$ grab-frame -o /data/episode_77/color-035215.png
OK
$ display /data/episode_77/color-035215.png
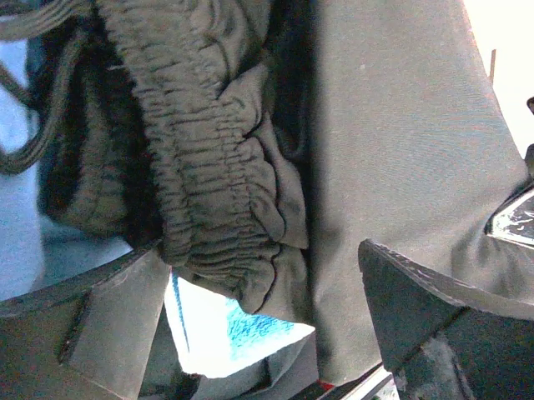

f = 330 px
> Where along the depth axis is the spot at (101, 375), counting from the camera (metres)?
0.086 metres.
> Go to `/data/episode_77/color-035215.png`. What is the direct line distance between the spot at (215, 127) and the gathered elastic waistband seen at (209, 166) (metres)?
0.015 metres.
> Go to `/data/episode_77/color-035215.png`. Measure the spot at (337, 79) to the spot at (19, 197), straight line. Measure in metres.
0.127 metres.
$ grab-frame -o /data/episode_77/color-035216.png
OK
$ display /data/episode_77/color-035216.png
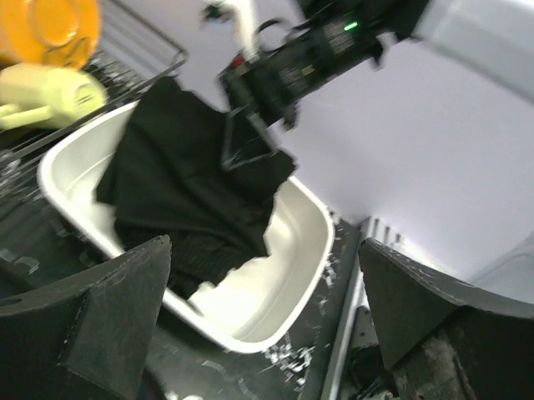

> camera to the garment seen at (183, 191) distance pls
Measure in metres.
0.444 metres.
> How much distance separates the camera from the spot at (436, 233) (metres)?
0.671 metres.
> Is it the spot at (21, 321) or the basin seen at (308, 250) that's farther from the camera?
The basin seen at (308, 250).
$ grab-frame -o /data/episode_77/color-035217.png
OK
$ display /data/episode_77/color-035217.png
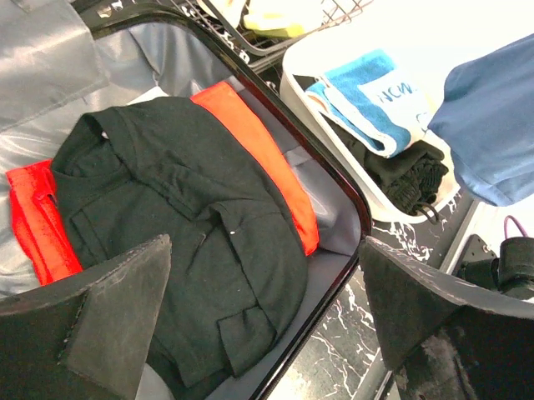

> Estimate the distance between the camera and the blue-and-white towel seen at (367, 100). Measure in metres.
0.538 metres.
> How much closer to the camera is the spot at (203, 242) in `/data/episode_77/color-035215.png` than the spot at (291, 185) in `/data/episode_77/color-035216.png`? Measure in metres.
0.416 metres.
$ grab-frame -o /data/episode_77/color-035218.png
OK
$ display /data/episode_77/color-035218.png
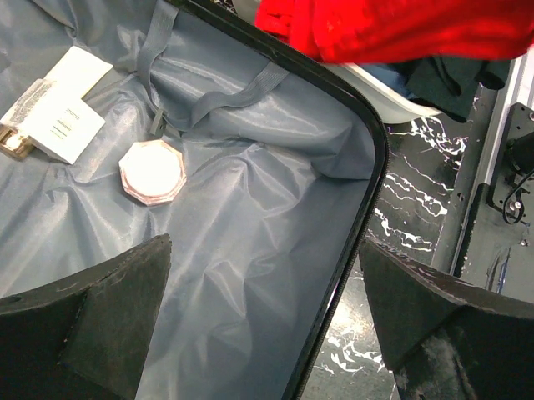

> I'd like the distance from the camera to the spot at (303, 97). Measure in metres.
0.341 metres.
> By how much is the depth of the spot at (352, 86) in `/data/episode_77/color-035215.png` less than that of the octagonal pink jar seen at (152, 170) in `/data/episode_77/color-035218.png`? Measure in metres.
0.192 metres.
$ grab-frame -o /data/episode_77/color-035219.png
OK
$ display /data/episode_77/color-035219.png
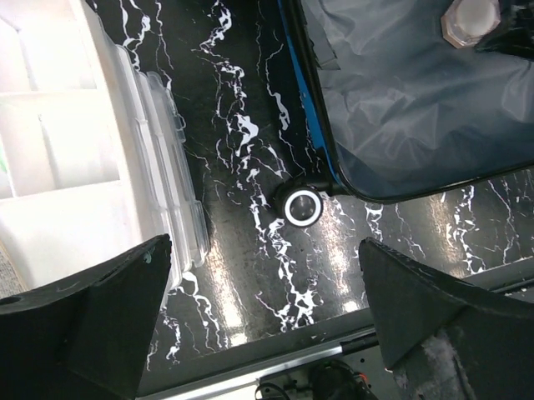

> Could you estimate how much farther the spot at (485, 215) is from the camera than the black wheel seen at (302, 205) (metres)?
0.073 metres.
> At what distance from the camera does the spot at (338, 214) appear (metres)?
0.460 metres.
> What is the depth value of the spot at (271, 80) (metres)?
0.448 metres.
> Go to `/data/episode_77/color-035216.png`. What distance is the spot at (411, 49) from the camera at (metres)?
0.471 metres.
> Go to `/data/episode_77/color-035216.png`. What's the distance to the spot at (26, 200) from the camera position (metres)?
0.409 metres.
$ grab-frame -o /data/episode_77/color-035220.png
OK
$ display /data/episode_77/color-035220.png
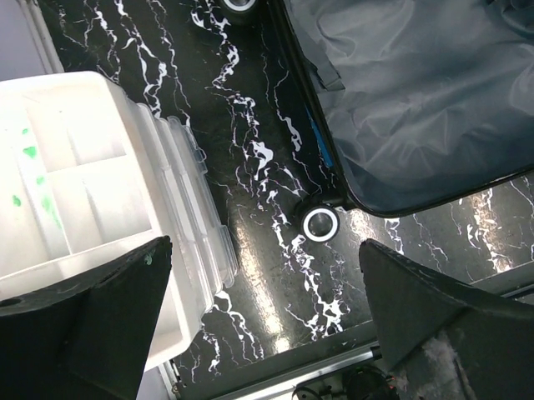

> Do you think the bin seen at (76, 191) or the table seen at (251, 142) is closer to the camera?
The bin.
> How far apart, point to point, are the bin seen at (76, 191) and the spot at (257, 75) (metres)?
0.311 metres.
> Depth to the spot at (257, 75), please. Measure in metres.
0.478 metres.
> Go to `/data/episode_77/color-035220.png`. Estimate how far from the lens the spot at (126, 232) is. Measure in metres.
0.277 metres.
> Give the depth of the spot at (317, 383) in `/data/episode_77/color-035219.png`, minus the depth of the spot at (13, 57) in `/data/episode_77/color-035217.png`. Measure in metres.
0.113 metres.
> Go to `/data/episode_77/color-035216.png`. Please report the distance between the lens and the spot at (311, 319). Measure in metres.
0.505 metres.
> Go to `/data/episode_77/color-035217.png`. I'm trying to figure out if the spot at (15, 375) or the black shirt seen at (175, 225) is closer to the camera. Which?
The spot at (15, 375).
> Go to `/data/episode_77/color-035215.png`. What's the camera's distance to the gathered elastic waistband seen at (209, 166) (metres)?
0.119 metres.
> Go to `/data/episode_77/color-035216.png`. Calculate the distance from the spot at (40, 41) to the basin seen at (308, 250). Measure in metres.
0.490 metres.
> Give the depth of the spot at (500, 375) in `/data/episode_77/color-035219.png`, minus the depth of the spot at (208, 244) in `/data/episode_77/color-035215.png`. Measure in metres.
-0.062 metres.
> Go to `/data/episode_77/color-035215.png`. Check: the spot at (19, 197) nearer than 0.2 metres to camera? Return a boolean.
True
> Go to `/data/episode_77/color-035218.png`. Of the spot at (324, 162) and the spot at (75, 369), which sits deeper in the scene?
The spot at (324, 162).
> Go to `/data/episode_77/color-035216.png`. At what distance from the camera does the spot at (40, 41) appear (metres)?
0.448 metres.
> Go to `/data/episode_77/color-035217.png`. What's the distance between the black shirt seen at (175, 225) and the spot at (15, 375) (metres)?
0.299 metres.
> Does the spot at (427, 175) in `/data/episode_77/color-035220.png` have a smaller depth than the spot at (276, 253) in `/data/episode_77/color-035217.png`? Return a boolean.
False
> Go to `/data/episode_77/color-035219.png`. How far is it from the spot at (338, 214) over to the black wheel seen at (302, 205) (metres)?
0.081 metres.
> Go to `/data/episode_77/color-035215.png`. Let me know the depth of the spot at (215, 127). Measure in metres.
0.120 metres.
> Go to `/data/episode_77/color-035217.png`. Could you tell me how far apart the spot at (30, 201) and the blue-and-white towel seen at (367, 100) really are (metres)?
0.490 metres.
